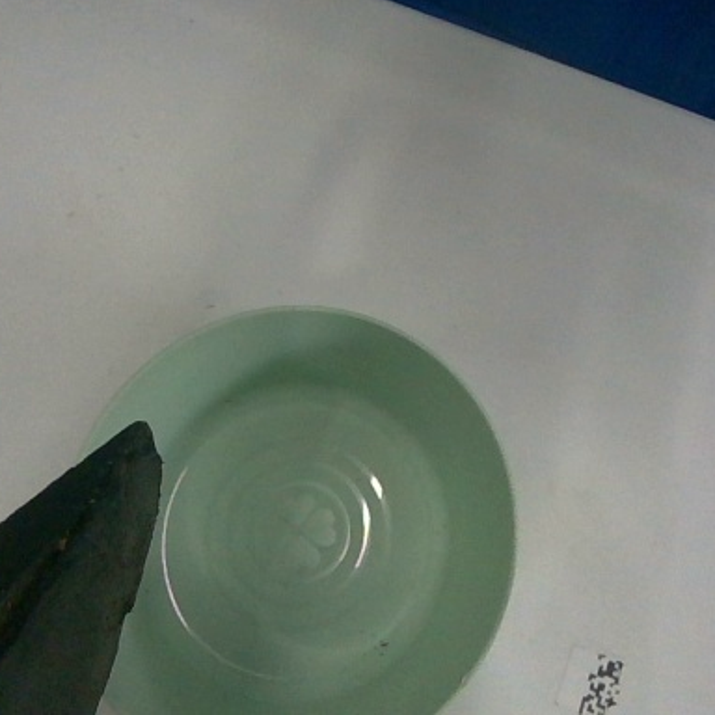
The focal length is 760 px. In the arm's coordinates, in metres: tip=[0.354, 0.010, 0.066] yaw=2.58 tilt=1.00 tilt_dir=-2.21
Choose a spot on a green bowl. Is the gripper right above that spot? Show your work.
Green bowl: pixel (328, 566)
Spot straight below the gripper: (372, 577)
Gap right in the picture ≈ -0.014 m
Gap up in the picture ≈ 0.002 m
Picture right, in the arm's axes = (cos(yaw), sin(yaw)) = (cos(2.58), sin(2.58)) = (-0.846, 0.533)
Picture up, in the arm's axes = (-sin(yaw), cos(yaw)) = (-0.533, -0.846)
Move = gap right × picture right + gap up × picture up = -0.014 × (-0.846, 0.533) + 0.002 × (-0.533, -0.846) = (0.011, -0.009) m
Goal = tip + move = (0.354, 0.010) + (0.011, -0.009) = (0.365, 0.001) m
Length of the move = √(0.011² + (-0.009)²) = 0.014 m
Lined up (within 0.02 m)? 0.014 < 0.02, so yes
